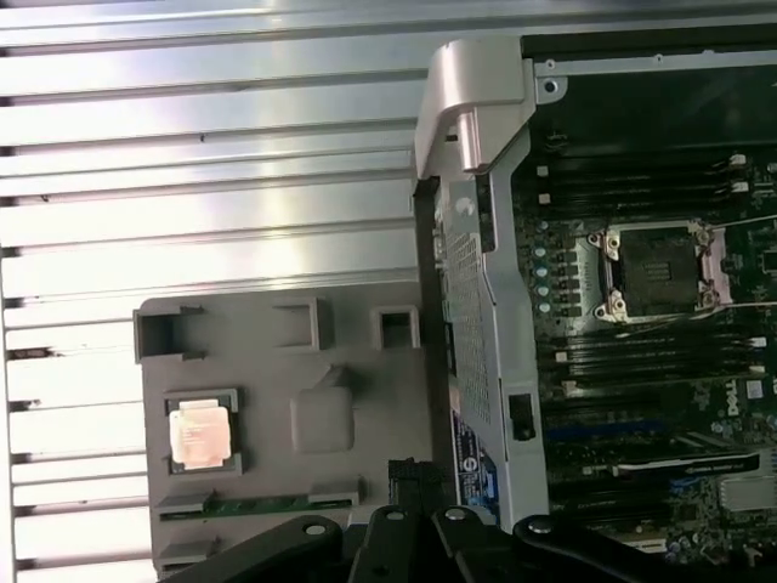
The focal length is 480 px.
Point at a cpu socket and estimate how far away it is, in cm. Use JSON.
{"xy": [659, 272], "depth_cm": 36.2}
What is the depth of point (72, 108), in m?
0.375
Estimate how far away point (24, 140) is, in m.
0.373
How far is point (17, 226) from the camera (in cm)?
37.1
